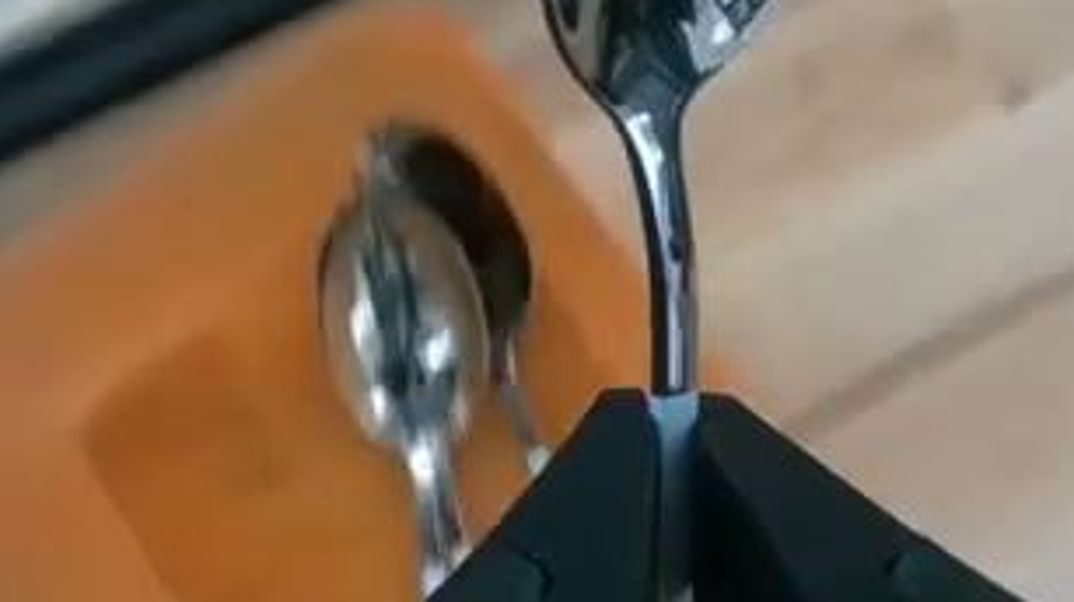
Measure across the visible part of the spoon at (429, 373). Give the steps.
Actual size ≈ 3.0 cm
Endpoints: (348, 401), (484, 355)
Size in the image = √((484 − 348)² + (401 − 355)²) = 144 px
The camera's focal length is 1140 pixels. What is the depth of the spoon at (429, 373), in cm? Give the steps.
Distance = focal length × actual size ÷ size in the image = 1140 × 3.0 ÷ 144 = 23.8 cm
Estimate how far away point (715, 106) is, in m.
0.27
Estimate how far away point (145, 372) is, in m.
0.26
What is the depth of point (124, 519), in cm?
25.2
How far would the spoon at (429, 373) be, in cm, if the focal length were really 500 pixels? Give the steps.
Distance = focal length × actual size ÷ size in the image = 500 × 3.0 ÷ 144 = 10.4 cm
